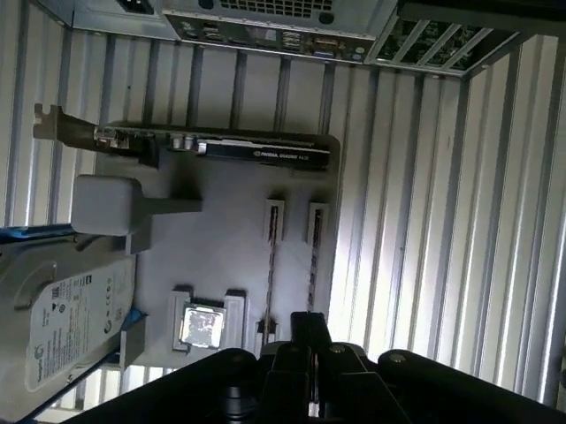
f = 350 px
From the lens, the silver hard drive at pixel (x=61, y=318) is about 21 cm away.
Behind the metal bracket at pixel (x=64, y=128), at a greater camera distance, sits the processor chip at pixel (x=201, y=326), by 10 cm.
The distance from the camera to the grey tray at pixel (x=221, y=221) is 30 cm.
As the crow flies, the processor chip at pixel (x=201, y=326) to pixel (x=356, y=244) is 15 cm.
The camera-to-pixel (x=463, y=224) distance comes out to 31 cm.
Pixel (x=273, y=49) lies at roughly 29 cm from the camera.
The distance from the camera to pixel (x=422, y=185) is 31 cm.
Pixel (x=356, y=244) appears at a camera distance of 31 cm.
